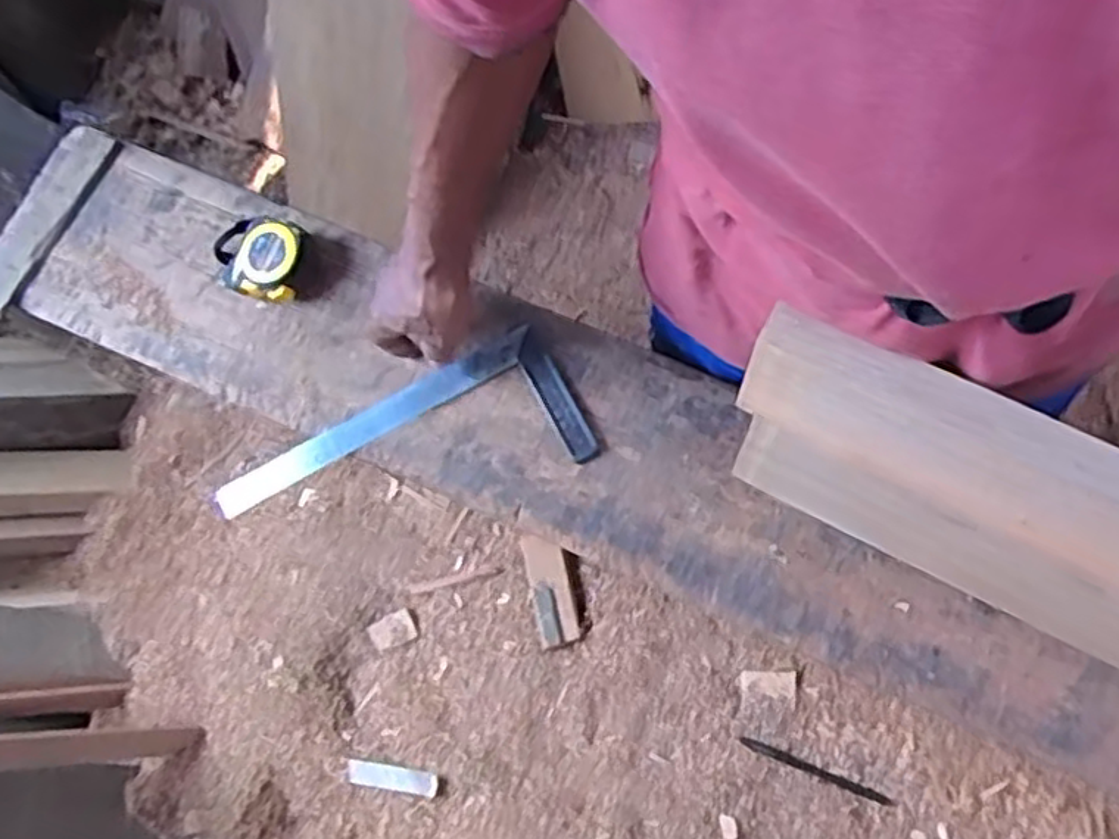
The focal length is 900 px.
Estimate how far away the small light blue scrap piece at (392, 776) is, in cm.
87.6
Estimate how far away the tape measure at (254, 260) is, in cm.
79.6
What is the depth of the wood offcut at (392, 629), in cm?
96.7
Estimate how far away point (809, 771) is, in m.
0.796
